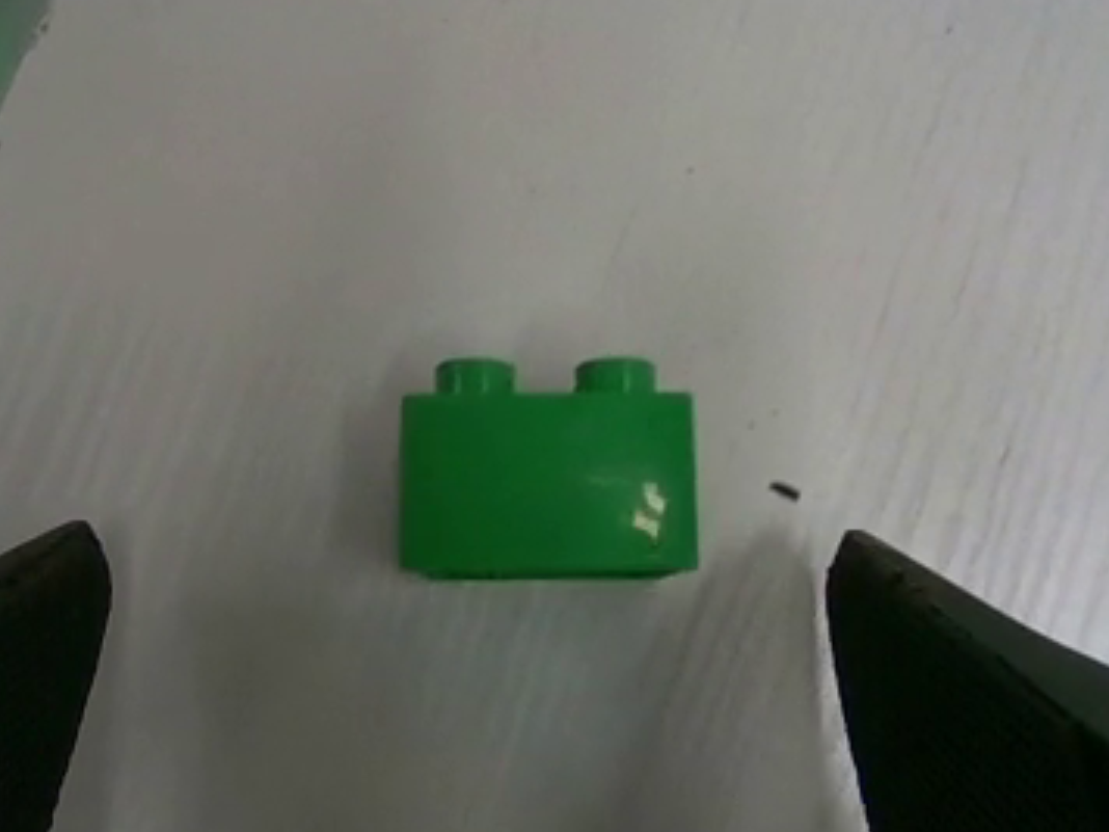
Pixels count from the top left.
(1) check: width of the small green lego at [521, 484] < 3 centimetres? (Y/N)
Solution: Y
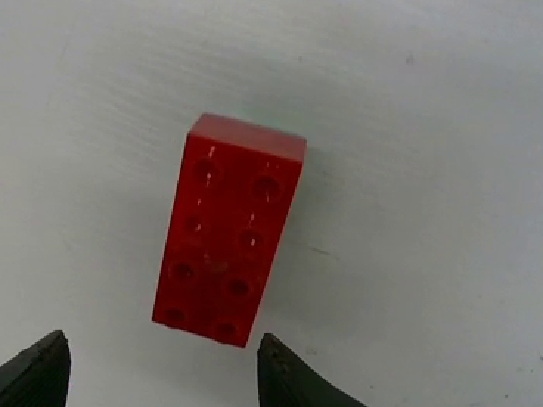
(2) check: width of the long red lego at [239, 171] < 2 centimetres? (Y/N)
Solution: N
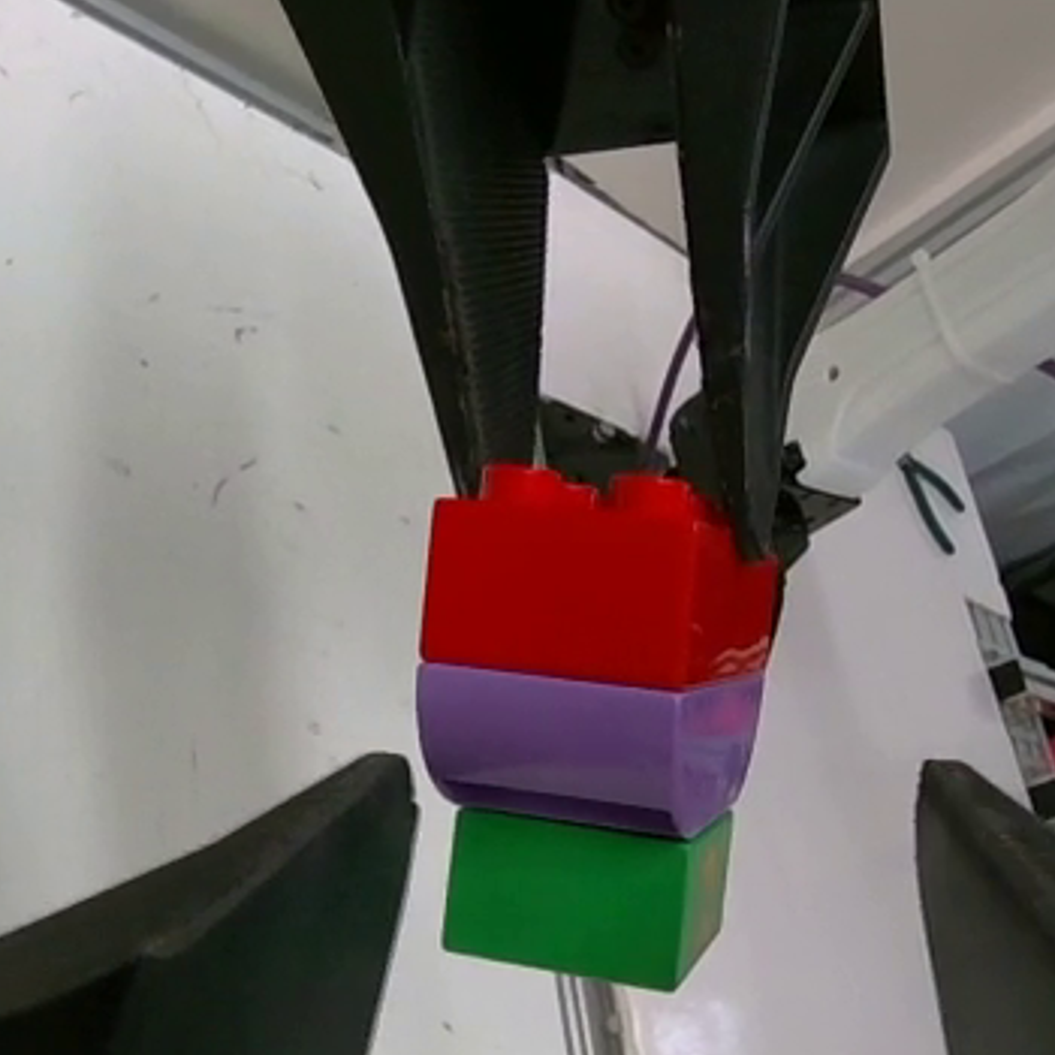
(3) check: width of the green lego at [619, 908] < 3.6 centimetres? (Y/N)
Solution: Y
